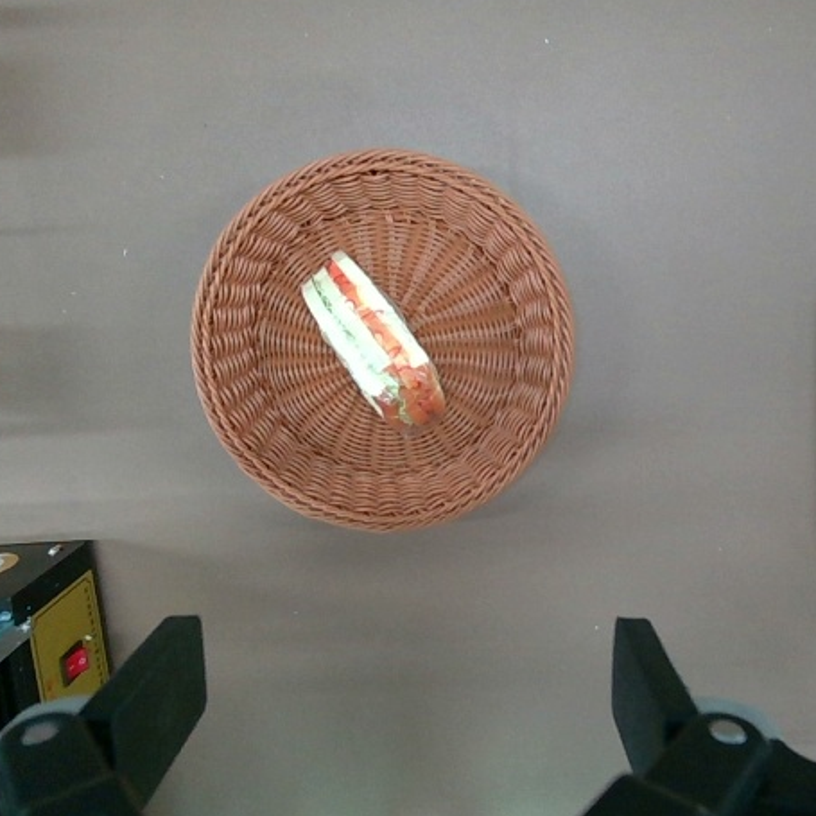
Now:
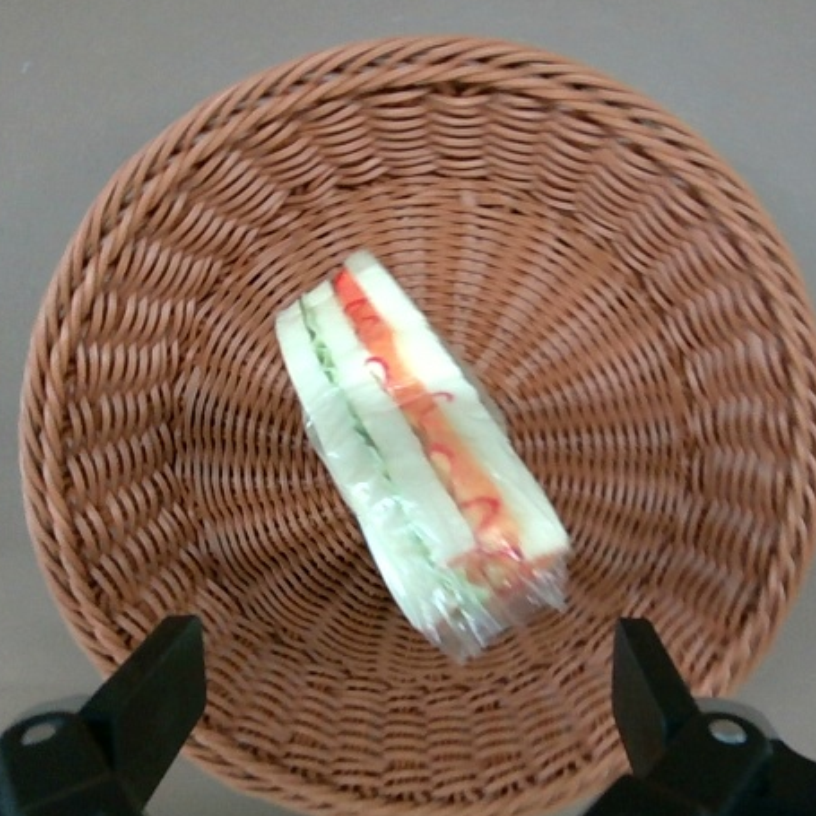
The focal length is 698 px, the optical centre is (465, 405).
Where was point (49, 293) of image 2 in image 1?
[199, 287]
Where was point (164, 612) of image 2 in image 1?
[262, 440]
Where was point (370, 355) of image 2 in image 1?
[346, 298]
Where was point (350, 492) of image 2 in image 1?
[343, 356]
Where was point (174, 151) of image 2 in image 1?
[249, 215]
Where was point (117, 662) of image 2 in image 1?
[246, 457]
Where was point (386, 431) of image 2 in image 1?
[356, 329]
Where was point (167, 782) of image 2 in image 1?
[270, 541]
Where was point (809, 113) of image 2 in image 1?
[560, 154]
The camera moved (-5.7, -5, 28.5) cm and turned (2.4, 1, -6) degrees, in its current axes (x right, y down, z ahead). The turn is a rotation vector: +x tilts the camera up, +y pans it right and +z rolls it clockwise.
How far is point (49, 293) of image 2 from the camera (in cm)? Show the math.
In image 1: (199, 287)
Lens distortion: small
With the camera's turn undone = (199, 287) rotated by (-2.4, -1, 6) degrees = (199, 288)
Disparity in x = 199 - 49 = 150 px
Pixels from centre = 199 - 465 = -266 px
Depth = (focal length × move right - pixels from centre × move ahead) / disparity = (698 × (-5.7) - (-266) × 28.5) / 150 = (-3978.6 - (-7581)) / 150 = 3602.4 / 150 = 24.0 cm
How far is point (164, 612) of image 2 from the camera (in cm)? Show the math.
In image 1: (262, 440)
Lens distortion: small
With the camera's turn undone = (262, 440) rotated by (-2.4, -1, 6) degrees = (244, 447)
Disparity in y = 447 - 612 = -165 px
Pixels from centre = 447 - 405 = 42 px
Depth = (focal length × move down - pixels from centre × move ahead) / disparity = (698 × (-5) - 42 × 28.5) / (-165) = (-3490 - 1197) / (-165) = -4687 / (-165) = 28.4 cm
